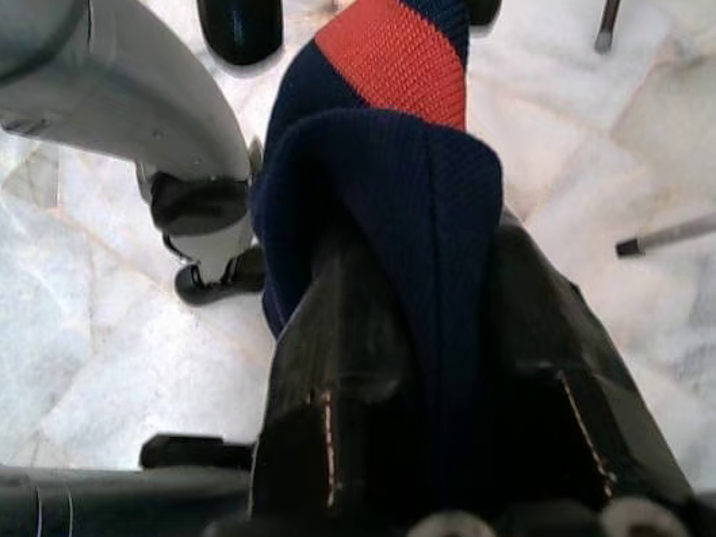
- Tell which is farther away: the surface at x=680, y=263 or the surface at x=615, y=511. Reply in plain English.
- Of the surface at x=680, y=263 and the surface at x=615, y=511, the more distant from the viewpoint is the surface at x=680, y=263.
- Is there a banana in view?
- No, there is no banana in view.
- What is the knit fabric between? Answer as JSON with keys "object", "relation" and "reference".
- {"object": "knit fabric", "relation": "between", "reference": "black gripper fingers"}
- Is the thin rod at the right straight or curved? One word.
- Straight
- how much deeper in the frame is the surface at x=582, y=148 than the navy garment at x=398, y=181
Reply in plain English.
- Subtracting the depth of the navy garment at x=398, y=181 from that of the surface at x=582, y=148 gives 76.2 centimetres.
